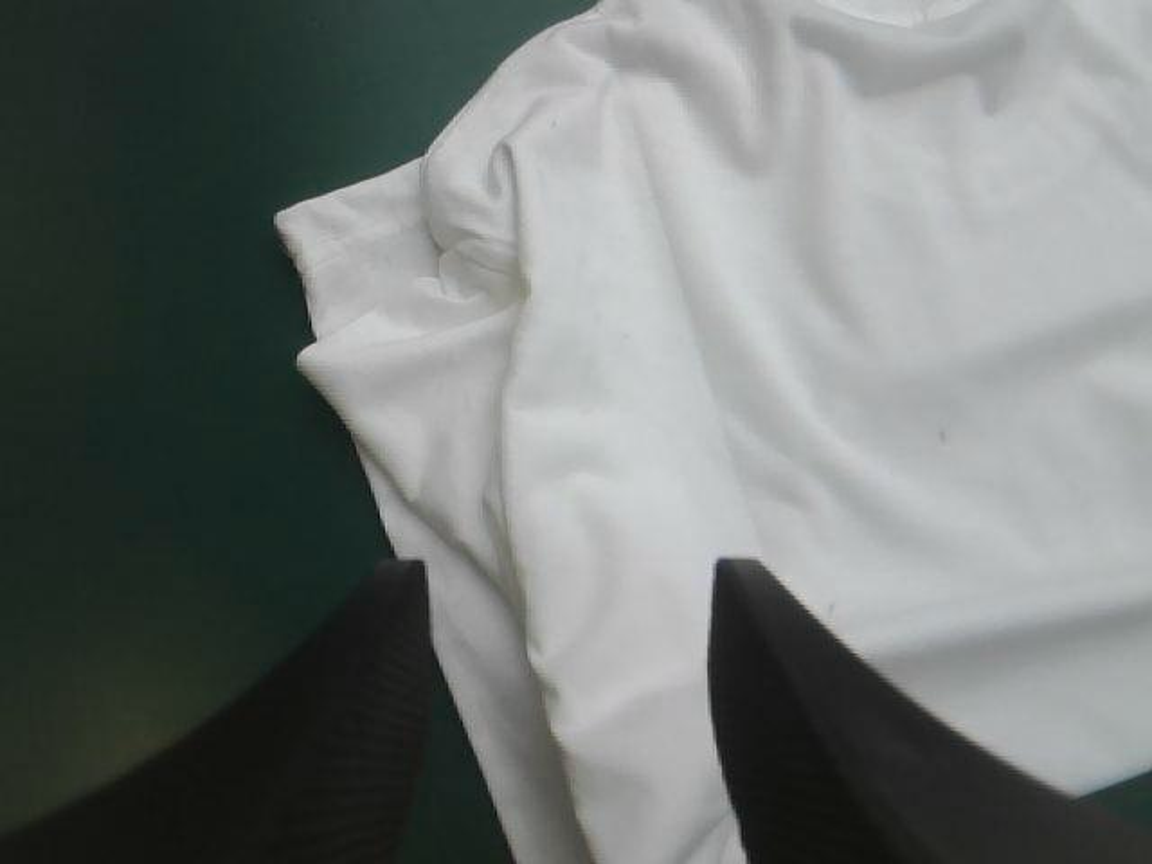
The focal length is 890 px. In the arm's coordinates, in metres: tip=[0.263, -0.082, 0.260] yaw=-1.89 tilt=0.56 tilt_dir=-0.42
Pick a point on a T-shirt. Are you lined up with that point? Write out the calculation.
T-shirt: at (812, 323)
Spot straight below the gripper: (544, 592)
Offset right in the image ≈ 0.099 m
Offset up in the image ≈ 0.091 m
Image right, in the arm's axes = (cos(yaw), sin(yaw)) = (cos(-1.89), sin(-1.89)) = (-0.314, -0.949)
Image up, in the arm's axes = (-sin(yaw), cos(yaw)) = (0.949, -0.314)
Move = offset right * image right + offset up * image up = 0.099 * (-0.314, -0.949) + 0.091 * (0.949, -0.314) = (0.055, -0.123) m
Target = tip + move = (0.263, -0.082) + (0.055, -0.123) = (0.318, -0.205) m
Distance to move = sqrt(0.055^2 + (-0.123)^2) = 0.135 m
Lined up (within 0.02 m)? 0.135 >= 0.02, so no
